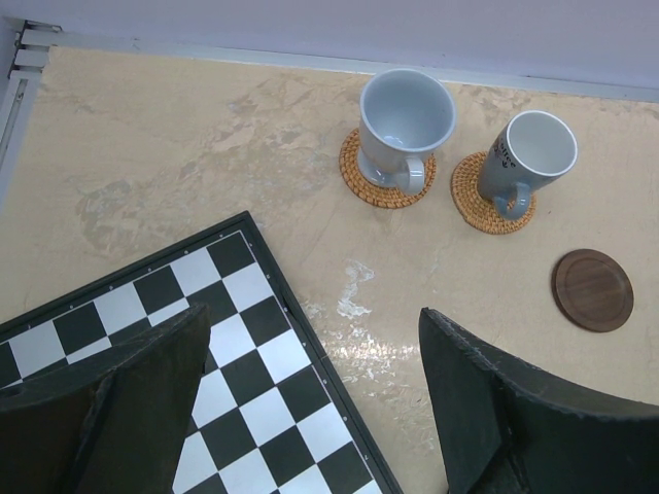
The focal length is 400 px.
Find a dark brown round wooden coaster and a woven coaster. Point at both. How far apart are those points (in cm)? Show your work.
Dark brown round wooden coaster: at (593, 293), depth ≈ 42.0 cm
Woven coaster: at (378, 196), depth ≈ 42.9 cm
Difference in the image plane ≈ 25.0 cm
Depth difference = 42.9 - 42.0 = 0.9 cm
Distance = √(difference in the image plane² + depth difference²) = √(25.0² + 0.9²) = 25.0 cm
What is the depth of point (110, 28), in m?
0.468
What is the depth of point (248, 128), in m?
0.443
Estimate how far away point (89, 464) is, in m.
0.074
